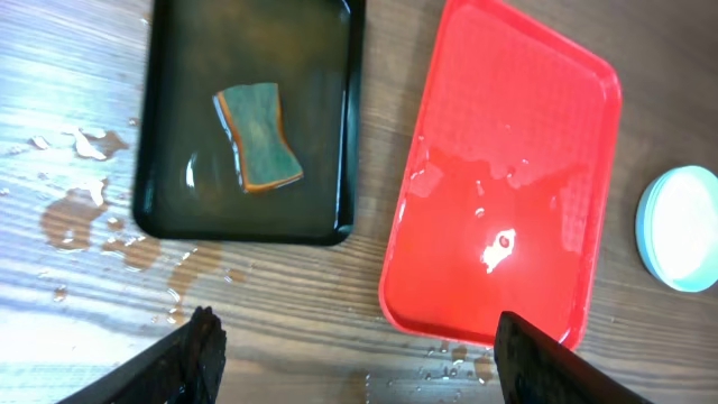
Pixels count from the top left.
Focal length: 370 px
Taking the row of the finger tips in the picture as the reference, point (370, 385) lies below it.
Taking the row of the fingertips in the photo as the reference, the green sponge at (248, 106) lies above it.
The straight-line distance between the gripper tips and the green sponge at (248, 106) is 27.4 cm.
